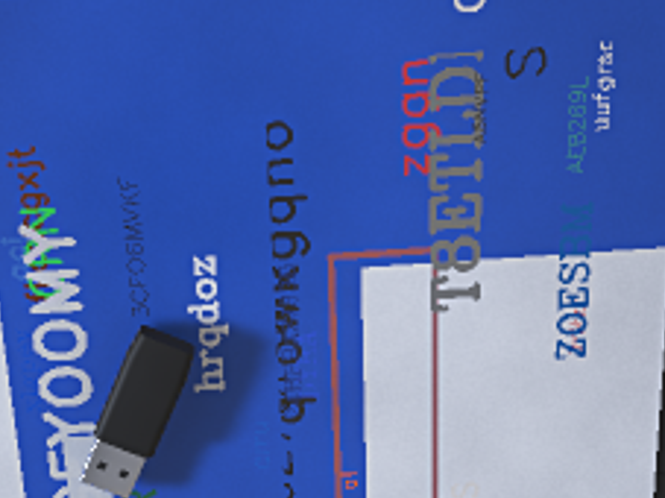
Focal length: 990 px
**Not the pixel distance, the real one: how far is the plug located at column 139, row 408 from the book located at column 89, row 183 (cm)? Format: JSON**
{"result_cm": 5.0}

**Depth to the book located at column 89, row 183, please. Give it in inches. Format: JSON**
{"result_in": 8.3}

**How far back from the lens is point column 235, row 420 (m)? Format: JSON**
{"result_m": 0.226}

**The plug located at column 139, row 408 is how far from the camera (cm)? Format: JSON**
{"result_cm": 21.3}

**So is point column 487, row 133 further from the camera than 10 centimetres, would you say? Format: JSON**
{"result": true}

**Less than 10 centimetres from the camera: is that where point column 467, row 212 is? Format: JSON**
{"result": false}

